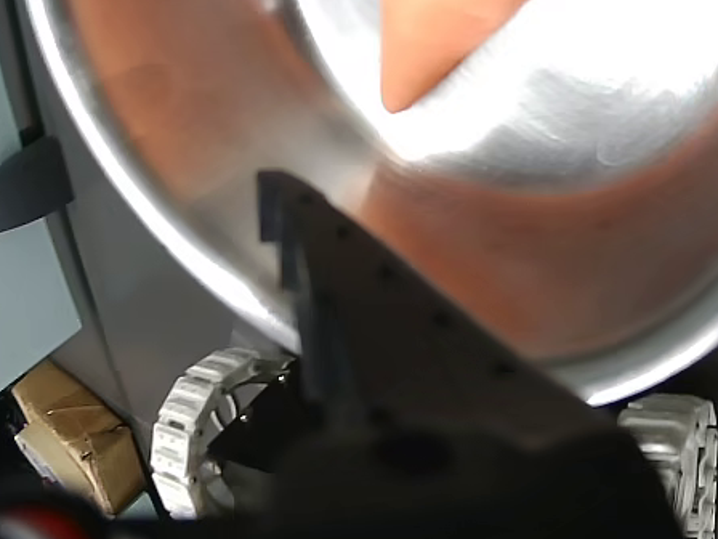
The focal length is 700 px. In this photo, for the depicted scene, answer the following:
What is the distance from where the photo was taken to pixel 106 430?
0.675m

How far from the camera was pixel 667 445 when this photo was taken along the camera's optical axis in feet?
0.682

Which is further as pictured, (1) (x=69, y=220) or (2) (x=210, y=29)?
(1) (x=69, y=220)

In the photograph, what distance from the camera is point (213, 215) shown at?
218 mm

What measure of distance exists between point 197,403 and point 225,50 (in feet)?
0.625

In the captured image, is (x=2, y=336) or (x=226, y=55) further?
(x=2, y=336)

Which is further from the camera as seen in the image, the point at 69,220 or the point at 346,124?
the point at 69,220

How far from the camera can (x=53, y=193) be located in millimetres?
432

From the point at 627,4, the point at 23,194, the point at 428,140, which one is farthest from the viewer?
the point at 23,194

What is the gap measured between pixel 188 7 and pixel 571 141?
139 millimetres

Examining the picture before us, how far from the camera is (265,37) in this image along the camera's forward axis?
242mm

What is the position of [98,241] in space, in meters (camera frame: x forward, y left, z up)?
(0.463, 0.183, 0.019)

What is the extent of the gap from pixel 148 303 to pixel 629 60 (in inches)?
14.70

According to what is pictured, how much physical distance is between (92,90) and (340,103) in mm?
94

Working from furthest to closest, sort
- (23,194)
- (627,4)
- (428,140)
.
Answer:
1. (23,194)
2. (428,140)
3. (627,4)

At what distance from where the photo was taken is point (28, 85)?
39.1cm

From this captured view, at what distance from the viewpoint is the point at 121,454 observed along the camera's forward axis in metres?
0.675

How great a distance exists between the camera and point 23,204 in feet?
1.376

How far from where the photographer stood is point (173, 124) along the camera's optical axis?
0.219 meters

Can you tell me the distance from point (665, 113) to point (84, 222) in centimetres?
39.4

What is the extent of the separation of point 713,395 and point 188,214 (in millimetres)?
219

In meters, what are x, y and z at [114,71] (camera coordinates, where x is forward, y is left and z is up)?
(0.206, 0.078, 0.064)

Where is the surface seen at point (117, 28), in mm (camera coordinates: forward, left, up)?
(205, 78, 79)
